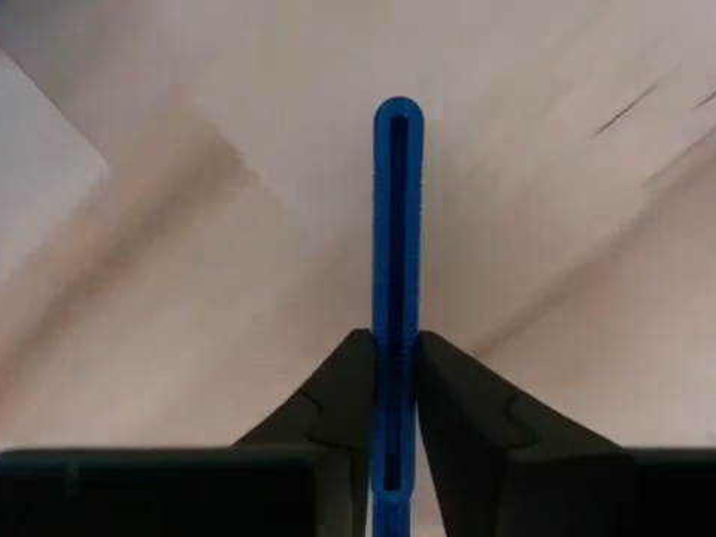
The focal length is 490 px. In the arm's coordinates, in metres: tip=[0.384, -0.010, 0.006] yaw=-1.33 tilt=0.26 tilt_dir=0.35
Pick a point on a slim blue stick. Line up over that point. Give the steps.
Slim blue stick: pixel (396, 211)
Where the gripper would land: (396, 357)
Offset right in the picture: about -0.001 m
Offset up in the picture: about 0.032 m
Picture right, in the arm's axes = (cos(yaw), sin(yaw)) = (cos(-1.33), sin(-1.33)) = (0.238, -0.971)
Picture up, in the arm's axes = (-sin(yaw), cos(yaw)) = (0.971, 0.238)
Move = offset right * picture right + offset up * picture up = -0.001 * (0.238, -0.971) + 0.032 * (0.971, 0.238) = (0.031, 0.009) m
Goal = tip + move = (0.384, -0.010) + (0.031, 0.009) = (0.415, -0.001) m
Distance to move = sqrt(0.031^2 + 0.009^2) = 0.032 m
Already lined up (within 0.02 m)? 0.032 >= 0.02, so no
